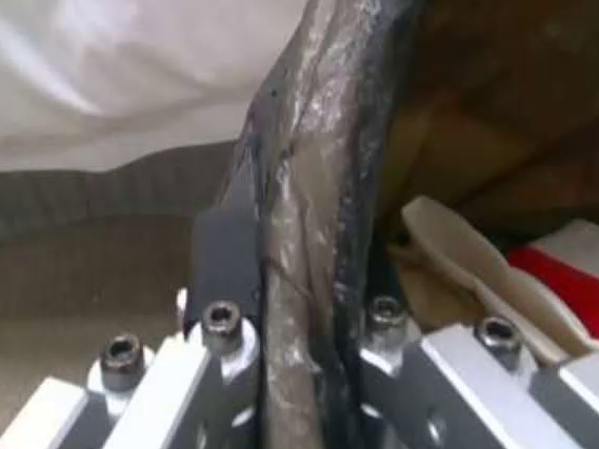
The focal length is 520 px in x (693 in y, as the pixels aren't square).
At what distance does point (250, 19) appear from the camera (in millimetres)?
356

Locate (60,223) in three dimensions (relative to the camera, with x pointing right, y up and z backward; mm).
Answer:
(-331, 0, -676)

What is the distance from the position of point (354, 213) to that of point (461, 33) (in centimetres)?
10.5

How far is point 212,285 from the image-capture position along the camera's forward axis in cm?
10.9

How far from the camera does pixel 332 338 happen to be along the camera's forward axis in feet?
0.342

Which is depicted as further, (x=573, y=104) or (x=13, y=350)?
(x=13, y=350)

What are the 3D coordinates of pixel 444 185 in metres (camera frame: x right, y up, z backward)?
(0.064, 0.014, -0.241)

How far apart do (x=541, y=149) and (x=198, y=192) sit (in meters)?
0.491

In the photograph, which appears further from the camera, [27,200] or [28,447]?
[27,200]

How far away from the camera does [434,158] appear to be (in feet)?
0.757

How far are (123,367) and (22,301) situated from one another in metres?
0.626

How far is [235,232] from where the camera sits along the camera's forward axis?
0.392ft

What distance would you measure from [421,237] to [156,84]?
0.778 ft

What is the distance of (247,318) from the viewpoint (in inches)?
4.11

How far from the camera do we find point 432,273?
22.3 cm

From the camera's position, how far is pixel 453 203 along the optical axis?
251 millimetres

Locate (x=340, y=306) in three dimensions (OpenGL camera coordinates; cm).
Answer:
(0.8, -1.2, -10.6)

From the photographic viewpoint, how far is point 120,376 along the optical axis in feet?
0.307

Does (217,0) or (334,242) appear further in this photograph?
(217,0)

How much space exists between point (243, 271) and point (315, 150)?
0.081 ft

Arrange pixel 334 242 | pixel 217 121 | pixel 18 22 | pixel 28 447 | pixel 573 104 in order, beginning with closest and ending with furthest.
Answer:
pixel 28 447
pixel 334 242
pixel 573 104
pixel 18 22
pixel 217 121

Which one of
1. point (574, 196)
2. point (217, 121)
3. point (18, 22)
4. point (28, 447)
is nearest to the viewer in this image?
point (28, 447)

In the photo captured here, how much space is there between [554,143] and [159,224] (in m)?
0.542
